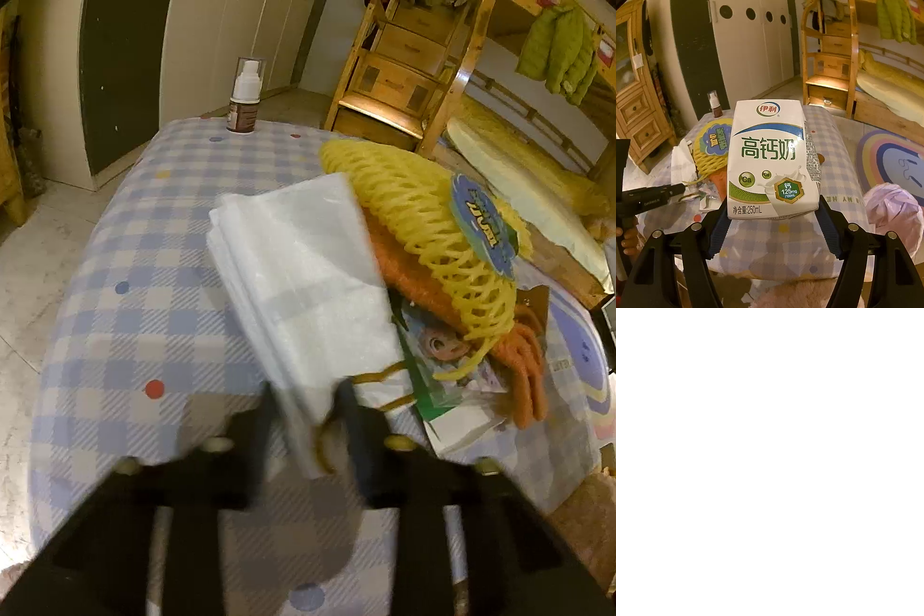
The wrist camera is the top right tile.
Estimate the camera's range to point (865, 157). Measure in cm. Around 81.6 cm
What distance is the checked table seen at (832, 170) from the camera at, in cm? Around 24.7 cm
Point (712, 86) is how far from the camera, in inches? Around 44.2 in
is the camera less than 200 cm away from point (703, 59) Yes
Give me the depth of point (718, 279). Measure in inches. Around 5.6 in
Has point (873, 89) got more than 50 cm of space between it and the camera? Yes
